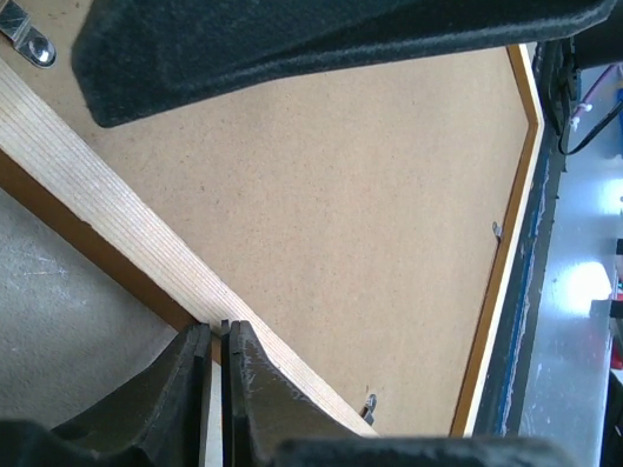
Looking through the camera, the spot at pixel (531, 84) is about 43.1 cm away.
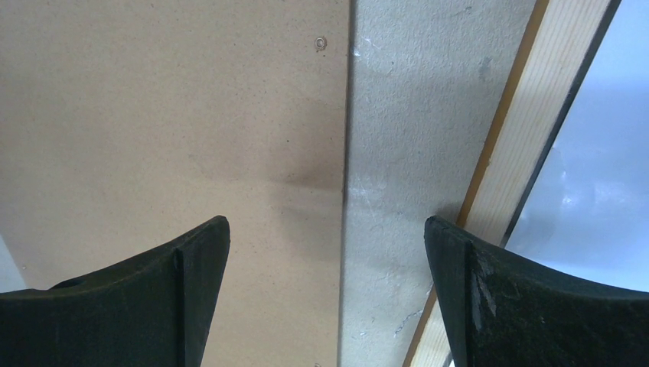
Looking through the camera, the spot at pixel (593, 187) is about 12.9 cm away.
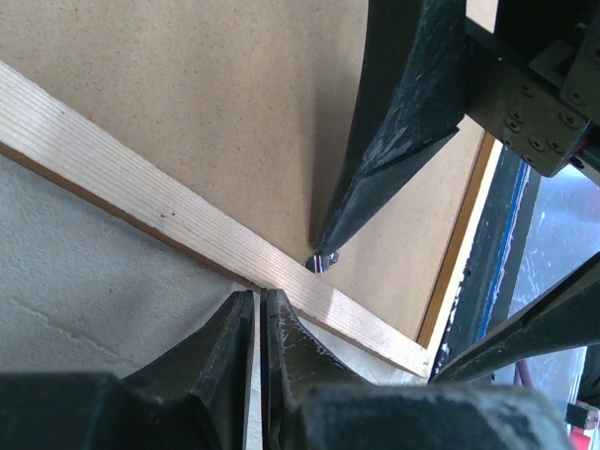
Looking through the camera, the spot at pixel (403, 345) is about 22.9 cm away.
